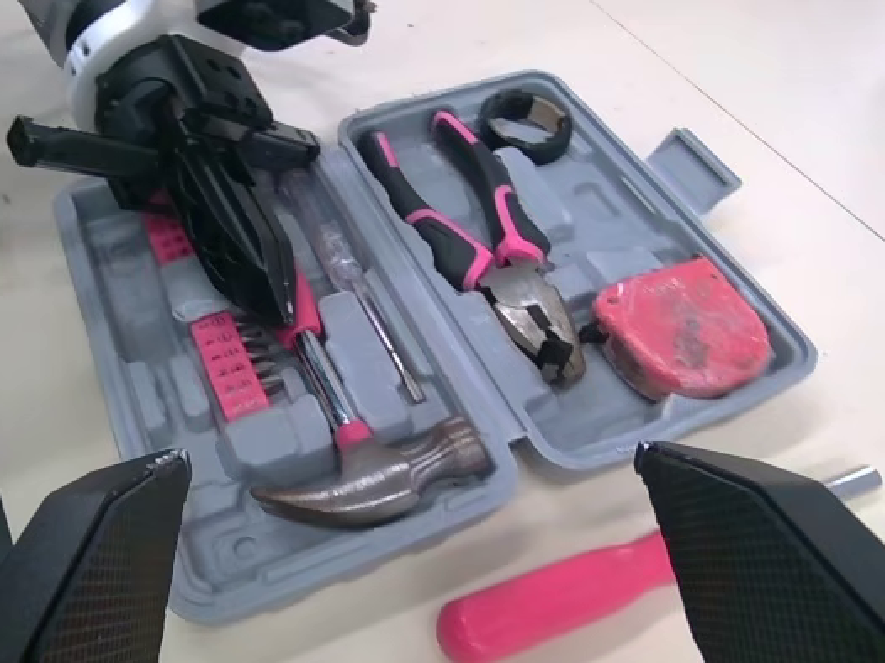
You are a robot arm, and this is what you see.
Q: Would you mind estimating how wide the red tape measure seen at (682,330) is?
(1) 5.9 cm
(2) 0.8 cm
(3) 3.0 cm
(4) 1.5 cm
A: 1
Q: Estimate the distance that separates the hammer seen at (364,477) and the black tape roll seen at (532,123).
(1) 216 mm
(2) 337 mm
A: 1
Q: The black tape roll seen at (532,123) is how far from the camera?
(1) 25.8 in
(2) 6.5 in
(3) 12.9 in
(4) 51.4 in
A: 3
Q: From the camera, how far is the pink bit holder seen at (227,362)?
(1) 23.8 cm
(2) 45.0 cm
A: 1
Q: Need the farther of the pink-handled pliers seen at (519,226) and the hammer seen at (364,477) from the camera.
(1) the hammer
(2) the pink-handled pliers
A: 2
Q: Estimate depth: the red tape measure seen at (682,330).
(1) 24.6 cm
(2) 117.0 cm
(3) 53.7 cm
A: 1
